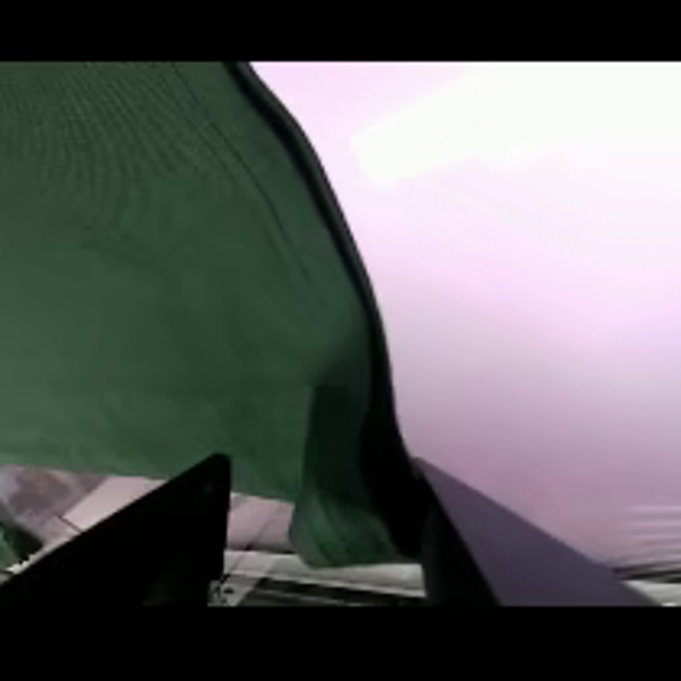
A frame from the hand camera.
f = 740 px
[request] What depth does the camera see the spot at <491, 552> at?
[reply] 11.6 cm.
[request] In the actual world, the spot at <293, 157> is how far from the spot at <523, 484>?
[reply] 8.2 cm.
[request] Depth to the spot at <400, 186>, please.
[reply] 13.0 cm.
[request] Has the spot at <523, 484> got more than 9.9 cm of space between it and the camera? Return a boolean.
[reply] True
